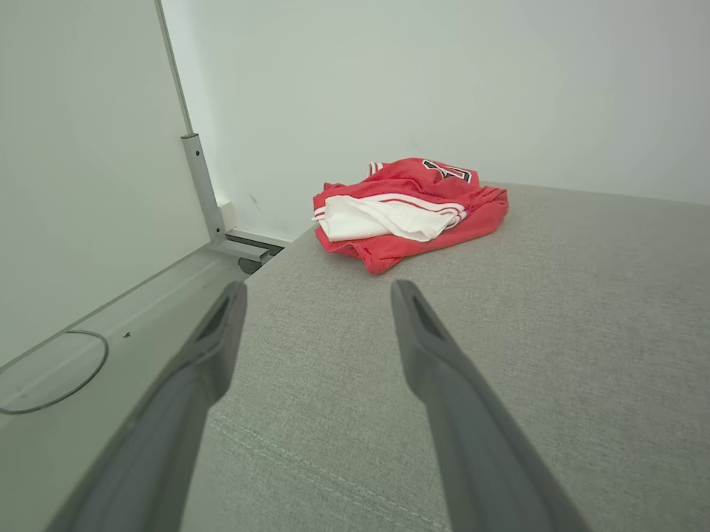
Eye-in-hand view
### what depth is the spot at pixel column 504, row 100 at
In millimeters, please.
Roughly 653 millimetres

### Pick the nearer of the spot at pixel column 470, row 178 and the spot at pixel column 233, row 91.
The spot at pixel column 470, row 178

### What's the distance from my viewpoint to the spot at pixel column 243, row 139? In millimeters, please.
Roughly 912 millimetres

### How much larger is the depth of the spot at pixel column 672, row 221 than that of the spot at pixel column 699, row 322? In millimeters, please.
Roughly 127 millimetres

